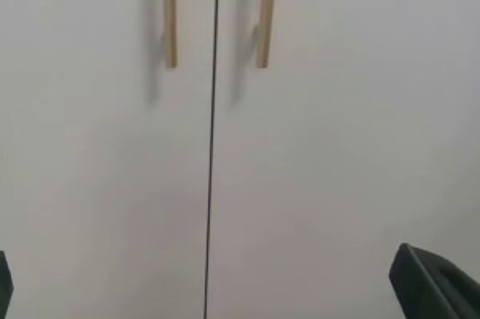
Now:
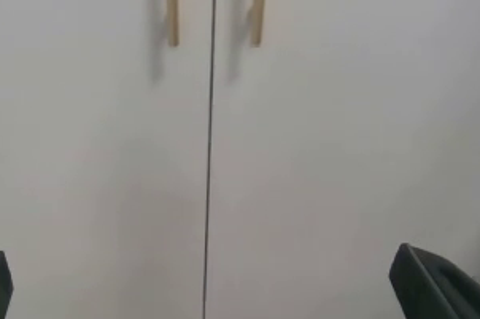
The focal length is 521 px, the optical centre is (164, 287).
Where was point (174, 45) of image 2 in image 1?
[172, 66]
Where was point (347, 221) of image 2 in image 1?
[357, 248]
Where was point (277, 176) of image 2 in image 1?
[283, 202]
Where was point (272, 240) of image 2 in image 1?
[277, 267]
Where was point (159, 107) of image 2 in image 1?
[155, 130]
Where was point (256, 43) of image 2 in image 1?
[263, 64]
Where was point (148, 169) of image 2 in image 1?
[144, 194]
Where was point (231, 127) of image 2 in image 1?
[233, 151]
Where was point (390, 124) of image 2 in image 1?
[406, 148]
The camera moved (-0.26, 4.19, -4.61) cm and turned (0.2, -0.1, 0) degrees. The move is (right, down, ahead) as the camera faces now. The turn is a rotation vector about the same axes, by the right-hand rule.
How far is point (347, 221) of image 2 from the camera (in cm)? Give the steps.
Match in image 1: (357, 248)
Lens distortion: small
Corrected for the turn = (357, 248) rotated by (-0.2, 0.1, 0) degrees = (358, 250)
Parallax in y = 250 − 221 = 29 px
Pixels from centre = 250 − 287 = -37 px
Depth = (focal length × move down − pixels from centre × move ahead) ÷ parallax = (521 × 4.19 − (-37) × (-4.61)) ÷ 29 = (2182.99 − 170.57) ÷ 29 = 2012.42 ÷ 29 = 69.4 cm
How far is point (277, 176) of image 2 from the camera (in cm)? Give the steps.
Match in image 1: (283, 202)
Lens distortion: small
Corrected for the turn = (283, 202) rotated by (-0.2, 0.1, 0) degrees = (284, 204)
Parallax in y = 204 − 176 = 28 px
Pixels from centre = 204 − 287 = -83 px
Depth = (focal length × move down − pixels from centre × move ahead) ÷ parallax = (521 × 4.19 − (-83) × (-4.61)) ÷ 28 = (2182.99 − 382.63) ÷ 28 = 1800.36 ÷ 28 = 64.3 cm
